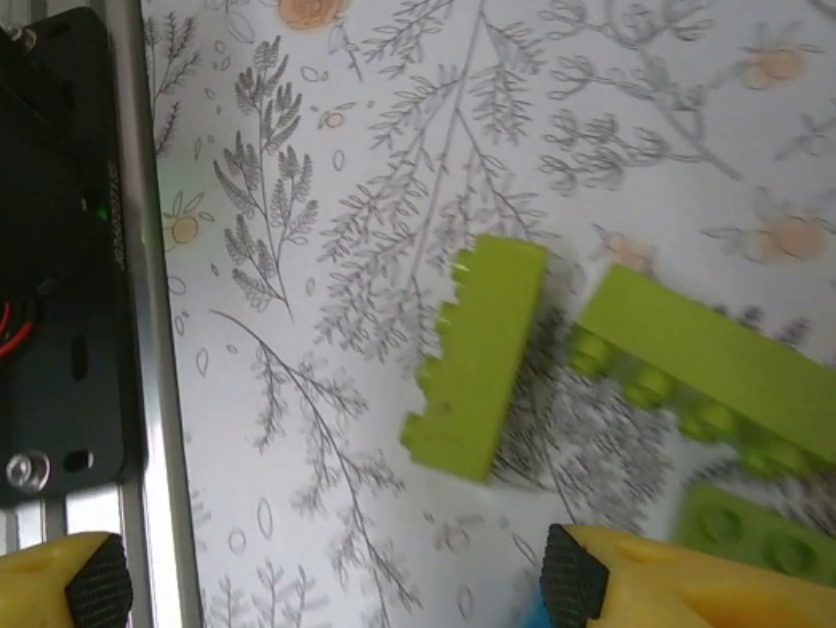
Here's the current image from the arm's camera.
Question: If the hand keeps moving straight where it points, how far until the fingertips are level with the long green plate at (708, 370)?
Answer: 6 cm

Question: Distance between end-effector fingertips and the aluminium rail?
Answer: 17 cm

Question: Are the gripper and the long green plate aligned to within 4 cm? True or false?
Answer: false

